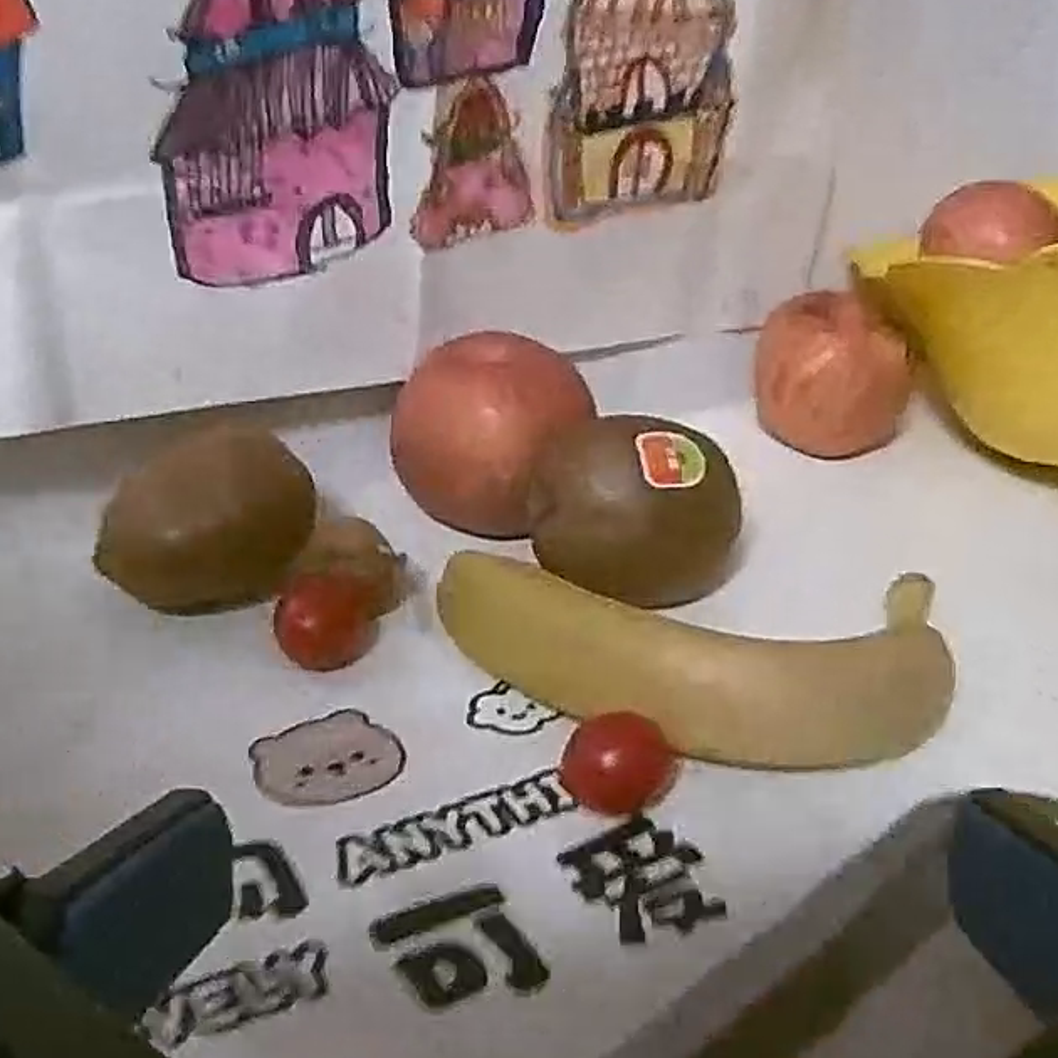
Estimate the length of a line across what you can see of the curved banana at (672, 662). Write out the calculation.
Physical size ≈ 13.3 cm
Endpoints: (464, 651), (954, 677)
Size in pixels = √((954 - 464)² + (677 - 651)²) = 491 px
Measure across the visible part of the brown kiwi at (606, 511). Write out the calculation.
Physical size ≈ 6.1 cm
Endpoints: (533, 511), (741, 511)
Size in pixels = 741 - 533 = 208 px
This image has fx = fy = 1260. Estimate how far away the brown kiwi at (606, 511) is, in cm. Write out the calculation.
Depth = focal length · physical size / size in pixels = 1260 · 6.1 / 208 = 37.0 cm
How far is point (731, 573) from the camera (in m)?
0.405
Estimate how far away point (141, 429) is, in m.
0.385
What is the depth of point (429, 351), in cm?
41.1
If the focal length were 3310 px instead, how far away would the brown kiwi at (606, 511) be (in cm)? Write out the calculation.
Depth = focal length · physical size / size in pixels = 3310 · 6.1 / 208 = 97.1 cm
